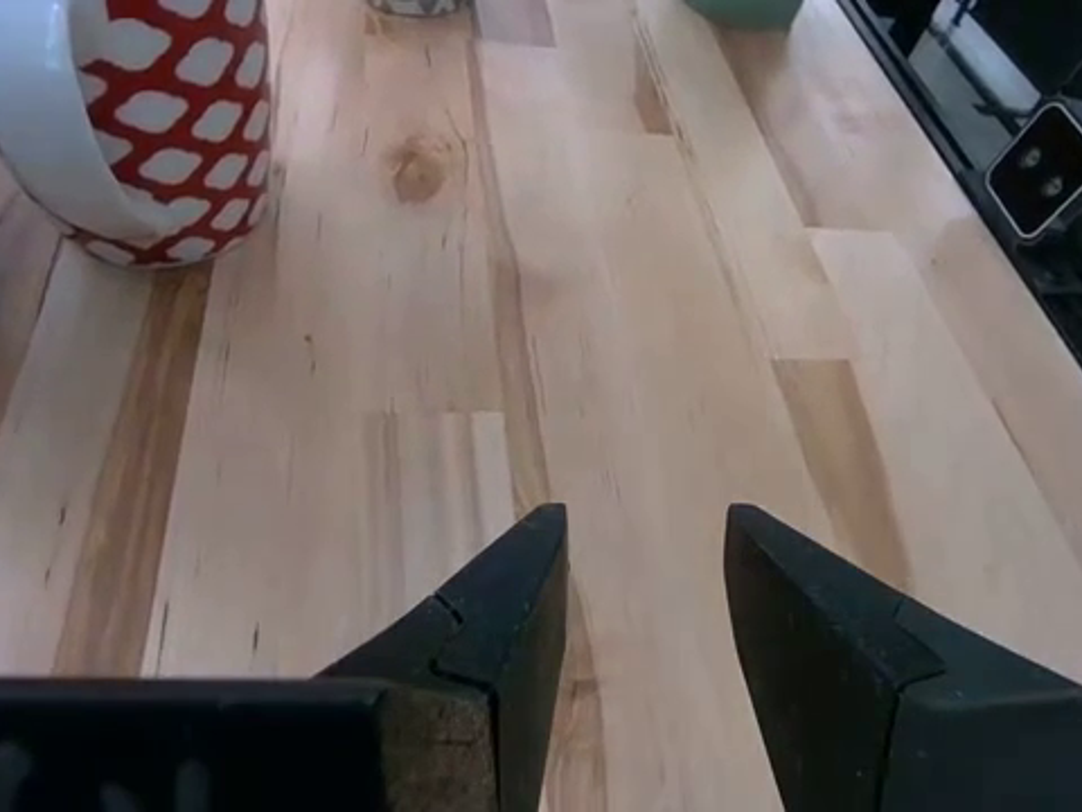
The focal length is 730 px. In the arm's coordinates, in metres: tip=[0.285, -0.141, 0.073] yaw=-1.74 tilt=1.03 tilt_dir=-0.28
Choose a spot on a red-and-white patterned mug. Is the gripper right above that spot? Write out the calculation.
Red-and-white patterned mug: pixel (113, 89)
Where the gripper would land: (570, 705)
Gap right in the picture ≈ -0.122 m
Gap up in the picture ≈ 0.109 m
Picture right, in the arm's axes = (cos(yaw), sin(yaw)) = (cos(-1.74), sin(-1.74)) = (-0.168, -0.986)
Picture up, in the arm's axes = (-sin(yaw), cos(yaw)) = (0.986, -0.168)
Move = gap right × picture right + gap up × picture up = -0.122 × (-0.168, -0.986) + 0.109 × (0.986, -0.168) = (0.128, 0.102) m
Target = tip + move = (0.285, -0.141) + (0.128, 0.102) = (0.413, -0.039) m
Distance to move = √(0.128² + 0.102²) = 0.164 m
Lined up (within 0.02 m)? 0.164 ≥ 0.02, so no
